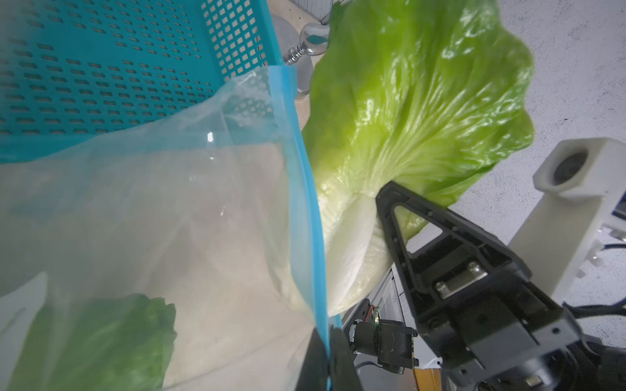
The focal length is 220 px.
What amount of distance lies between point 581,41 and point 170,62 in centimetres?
72.4

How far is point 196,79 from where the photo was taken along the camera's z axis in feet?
0.981

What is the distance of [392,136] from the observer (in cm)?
10.8

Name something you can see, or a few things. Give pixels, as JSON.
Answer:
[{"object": "clear blue-zippered plastic bag", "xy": [203, 220]}]

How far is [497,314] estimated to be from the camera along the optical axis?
4.28 inches

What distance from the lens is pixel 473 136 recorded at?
0.107 m

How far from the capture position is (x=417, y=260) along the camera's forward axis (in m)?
0.146

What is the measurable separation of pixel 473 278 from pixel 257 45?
33.1 cm

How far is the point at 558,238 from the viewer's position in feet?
0.411

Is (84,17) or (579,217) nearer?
(579,217)

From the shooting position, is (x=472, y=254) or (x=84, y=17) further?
(x=84, y=17)

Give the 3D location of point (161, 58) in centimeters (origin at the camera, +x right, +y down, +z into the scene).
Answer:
(-19.5, -16.9, 26.8)

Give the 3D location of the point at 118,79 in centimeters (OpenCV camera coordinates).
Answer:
(-21.7, -12.9, 23.6)

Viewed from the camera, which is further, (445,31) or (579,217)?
(579,217)

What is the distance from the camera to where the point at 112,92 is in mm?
229

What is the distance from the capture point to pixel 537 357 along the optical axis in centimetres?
10.7

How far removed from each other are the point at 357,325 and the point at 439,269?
43.1 cm

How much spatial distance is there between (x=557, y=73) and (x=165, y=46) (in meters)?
0.709
